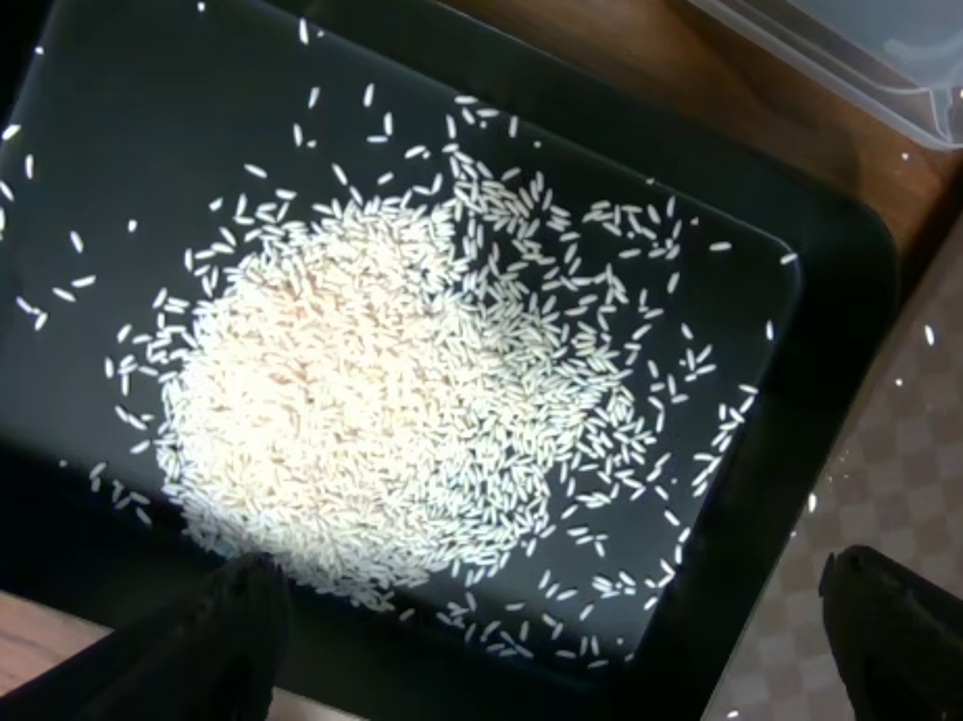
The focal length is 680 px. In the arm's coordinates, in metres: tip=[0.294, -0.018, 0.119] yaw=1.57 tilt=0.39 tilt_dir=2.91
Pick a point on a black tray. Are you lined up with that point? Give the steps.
Black tray: pixel (15, 534)
Where the gripper would land: (512, 421)
Gap right in the picture: about -0.147 m
Gap up in the picture: about -0.030 m
Picture right, in the arm's axes = (cos(yaw), sin(yaw)) = (cos(1.57), sin(1.57)) = (0.001, 1.000)
Picture up, in the arm's axes = (-sin(yaw), cos(yaw)) = (-1.000, 0.001)
Move = gap right * picture right + gap up * picture up = -0.147 * (0.001, 1.000) + (-0.030) * (-1.000, 0.001) = (0.030, -0.147) m
Target = tip + move = (0.294, -0.018) + (0.030, -0.147) = (0.324, -0.165) m
Length of the move = sqrt(0.030^2 + (-0.147)^2) = 0.150 m
Lined up (within 0.02 m)? 0.150 >= 0.02, so no
